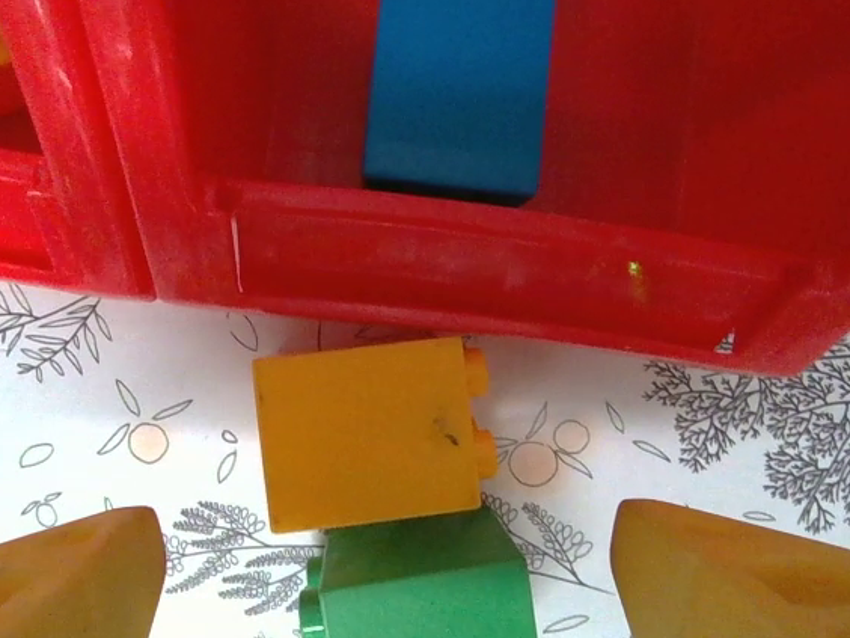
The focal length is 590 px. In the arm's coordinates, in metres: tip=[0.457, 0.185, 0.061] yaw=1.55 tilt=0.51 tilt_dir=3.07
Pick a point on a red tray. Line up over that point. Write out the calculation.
Red tray: pixel (498, 272)
Spot straight below the gripper: (386, 512)
Error right in the picture ≈ 0.019 m
Error up in the picture ≈ 0.041 m
Picture right, in the arm's axes = (cos(yaw), sin(yaw)) = (cos(1.55), sin(1.55)) = (0.021, 1.000)
Picture up, in the arm's axes = (-sin(yaw), cos(yaw)) = (-1.000, 0.021)
Move = error right · picture right + error up · picture up = 0.019 · (0.021, 1.000) + 0.041 · (-1.000, 0.021) = (-0.041, 0.020) m
Target = tip + move = (0.457, 0.185) + (-0.041, 0.020) = (0.416, 0.205) m
Distance to move = √((-0.041)² + 0.020²) = 0.046 m
Lined up already (within 0.02 m)? 0.046 ≥ 0.02, so no
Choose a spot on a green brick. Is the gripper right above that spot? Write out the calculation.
Green brick: pixel (416, 610)
Spot straight below the gripper: (386, 512)
Error right in the picture ≈ 0.005 m
Error up in the picture ≈ -0.018 m
Picture right, in the arm's axes = (cos(yaw), sin(yaw)) = (cos(1.55), sin(1.55)) = (0.021, 1.000)
Picture up, in the arm's axes = (-sin(yaw), cos(yaw)) = (-1.000, 0.021)
Move = error right · picture right + error up · picture up = 0.005 · (0.021, 1.000) + (-0.018) · (-1.000, 0.021) = (0.018, 0.005) m
Target = tip + move = (0.457, 0.185) + (0.018, 0.005) = (0.475, 0.190) m
Distance to move = √(0.018² + 0.005²) = 0.019 m
Lined up (within 0.02 m)? 0.019 < 0.02, so yes
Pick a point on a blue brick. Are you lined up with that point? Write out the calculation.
Blue brick: pixel (460, 83)
Spot straight below the gripper: (386, 512)
Error right in the picture ≈ 0.014 m
Error up in the picture ≈ 0.075 m
Picture right, in the arm's axes = (cos(yaw), sin(yaw)) = (cos(1.55), sin(1.55)) = (0.021, 1.000)
Picture up, in the arm's axes = (-sin(yaw), cos(yaw)) = (-1.000, 0.021)
Move = error right · picture right + error up · picture up = 0.014 · (0.021, 1.000) + 0.075 · (-1.000, 0.021) = (-0.075, 0.016) m
Target = tip + move = (0.457, 0.185) + (-0.075, 0.016) = (0.382, 0.201) m
Distance to move = √((-0.075)² + 0.016²) = 0.077 m
Lined up (within 0.02 m)? 0.077 ≥ 0.02, so no
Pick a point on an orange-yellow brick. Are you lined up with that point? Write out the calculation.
Orange-yellow brick: pixel (369, 430)
Spot straight below the gripper: (386, 512)
Error right in the picture ≈ -0.002 m
Error up in the picture ≈ 0.014 m
Picture right, in the arm's axes = (cos(yaw), sin(yaw)) = (cos(1.55), sin(1.55)) = (0.021, 1.000)
Picture up, in the arm's axes = (-sin(yaw), cos(yaw)) = (-1.000, 0.021)
Move = error right · picture right + error up · picture up = -0.002 · (0.021, 1.000) + 0.014 · (-1.000, 0.021) = (-0.014, -0.002) m
Target = tip + move = (0.457, 0.185) + (-0.014, -0.002) = (0.443, 0.183) m
Distance to move = √((-0.014)² + (-0.002)²) = 0.014 m
Lined up (within 0.02 m)? 0.014 < 0.02, so yes
